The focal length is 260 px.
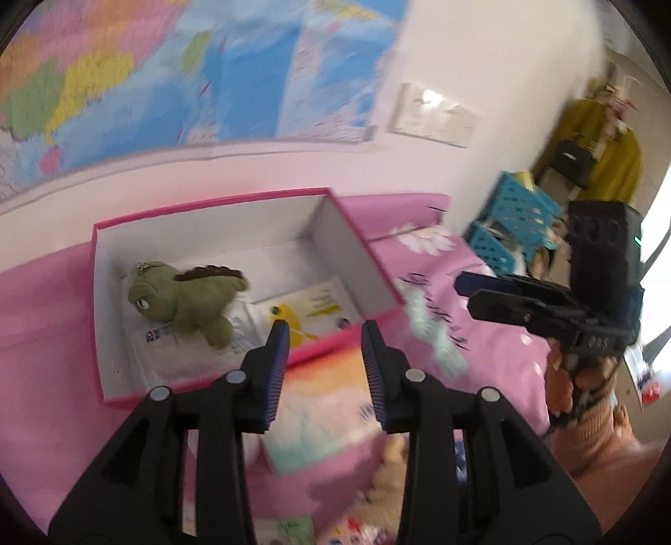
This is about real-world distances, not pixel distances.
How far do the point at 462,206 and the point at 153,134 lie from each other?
2.509 ft

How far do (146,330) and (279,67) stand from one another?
315 millimetres

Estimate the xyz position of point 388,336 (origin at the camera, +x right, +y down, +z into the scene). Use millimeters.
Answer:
(81, 92, 316)

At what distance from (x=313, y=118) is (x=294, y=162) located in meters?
0.066

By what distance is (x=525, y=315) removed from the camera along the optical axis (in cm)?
11.5

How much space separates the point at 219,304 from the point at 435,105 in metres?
0.434

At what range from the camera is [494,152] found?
1.802ft

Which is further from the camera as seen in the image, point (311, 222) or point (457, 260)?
point (457, 260)

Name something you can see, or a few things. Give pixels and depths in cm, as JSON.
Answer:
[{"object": "olive-green plush toy", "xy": [188, 298], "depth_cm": 21.7}, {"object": "pink-rimmed box", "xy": [369, 247], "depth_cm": 27.5}]

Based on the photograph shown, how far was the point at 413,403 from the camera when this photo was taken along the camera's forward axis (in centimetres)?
7.0

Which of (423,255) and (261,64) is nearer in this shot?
(261,64)

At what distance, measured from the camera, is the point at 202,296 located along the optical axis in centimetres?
22.0

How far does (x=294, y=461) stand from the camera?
0.153m

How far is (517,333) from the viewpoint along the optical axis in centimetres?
38.1

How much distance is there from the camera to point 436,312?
0.367 meters

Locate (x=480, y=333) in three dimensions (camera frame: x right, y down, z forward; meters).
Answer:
(0.258, 0.115, 0.362)

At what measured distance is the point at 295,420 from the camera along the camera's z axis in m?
0.176
